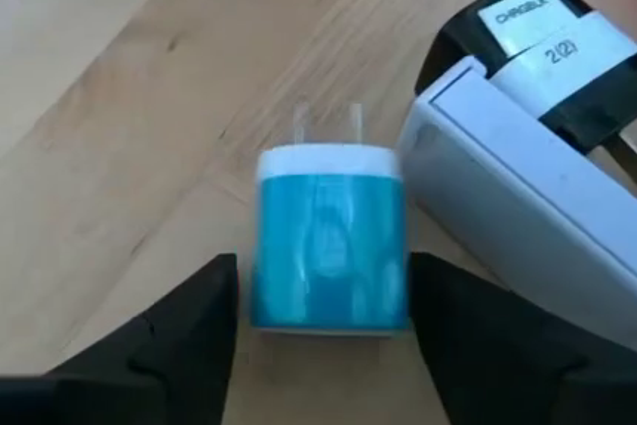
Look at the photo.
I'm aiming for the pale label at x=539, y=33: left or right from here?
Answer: right
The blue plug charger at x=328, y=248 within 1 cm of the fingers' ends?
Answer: no
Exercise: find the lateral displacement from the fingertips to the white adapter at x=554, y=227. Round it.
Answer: right 4 cm
